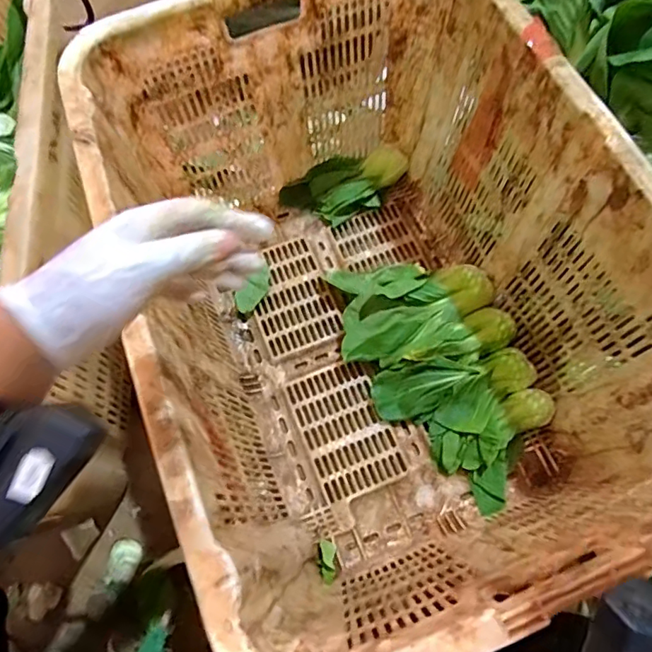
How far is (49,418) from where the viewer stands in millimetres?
248

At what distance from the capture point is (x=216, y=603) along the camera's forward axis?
344 millimetres

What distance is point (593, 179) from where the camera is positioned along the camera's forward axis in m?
0.50

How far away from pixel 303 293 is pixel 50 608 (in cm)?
56.1

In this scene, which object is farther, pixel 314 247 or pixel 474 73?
pixel 314 247

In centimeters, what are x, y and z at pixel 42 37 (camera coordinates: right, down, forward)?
(-31.1, -31.7, 55.4)

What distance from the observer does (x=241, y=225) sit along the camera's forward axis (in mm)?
320

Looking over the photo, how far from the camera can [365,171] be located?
2.733 feet

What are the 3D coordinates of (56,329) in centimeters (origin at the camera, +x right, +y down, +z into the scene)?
(-13.3, 0.2, 24.8)

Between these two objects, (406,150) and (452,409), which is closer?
(452,409)

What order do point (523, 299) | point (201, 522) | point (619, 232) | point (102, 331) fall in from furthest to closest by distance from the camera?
point (523, 299), point (619, 232), point (201, 522), point (102, 331)

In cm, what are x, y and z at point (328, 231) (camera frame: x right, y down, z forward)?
(0.4, -15.9, 85.1)

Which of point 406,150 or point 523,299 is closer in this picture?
point 523,299

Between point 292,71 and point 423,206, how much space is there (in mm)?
306

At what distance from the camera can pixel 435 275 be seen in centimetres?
75.6

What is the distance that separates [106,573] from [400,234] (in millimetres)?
662

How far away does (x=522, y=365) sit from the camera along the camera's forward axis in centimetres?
70.5

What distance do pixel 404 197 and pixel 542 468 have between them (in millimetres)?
477

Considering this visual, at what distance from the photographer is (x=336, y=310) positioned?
797mm

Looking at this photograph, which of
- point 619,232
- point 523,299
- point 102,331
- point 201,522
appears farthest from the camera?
point 523,299

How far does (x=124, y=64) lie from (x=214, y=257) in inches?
17.16

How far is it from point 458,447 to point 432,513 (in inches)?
3.82

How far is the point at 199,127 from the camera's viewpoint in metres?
0.70
